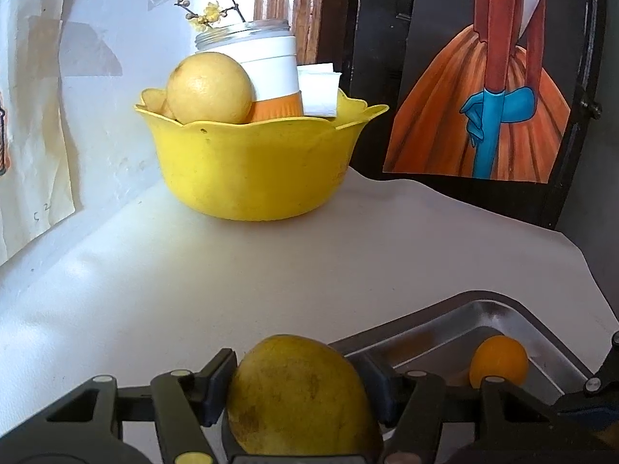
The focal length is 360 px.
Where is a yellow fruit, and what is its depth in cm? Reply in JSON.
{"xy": [209, 88], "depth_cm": 19.0}
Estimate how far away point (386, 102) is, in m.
0.583
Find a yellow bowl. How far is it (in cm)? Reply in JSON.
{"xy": [257, 169], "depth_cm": 23.6}
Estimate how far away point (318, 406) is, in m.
0.105
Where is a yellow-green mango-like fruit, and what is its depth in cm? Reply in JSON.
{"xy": [300, 400], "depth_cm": 10.6}
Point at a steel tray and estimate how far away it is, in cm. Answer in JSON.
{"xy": [478, 299], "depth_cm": 21.3}
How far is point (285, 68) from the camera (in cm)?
23.9
